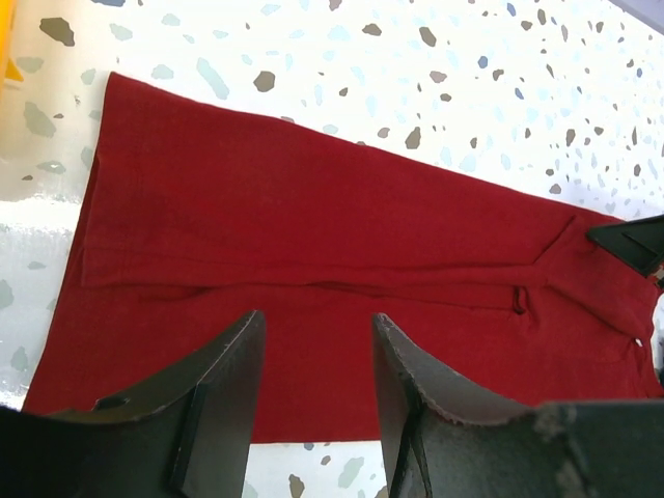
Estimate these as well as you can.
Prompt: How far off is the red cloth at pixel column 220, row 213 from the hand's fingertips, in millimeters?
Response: About 157 millimeters.

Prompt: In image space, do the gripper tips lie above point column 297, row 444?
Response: Yes.

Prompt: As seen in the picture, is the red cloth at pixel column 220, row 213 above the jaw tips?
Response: Yes.

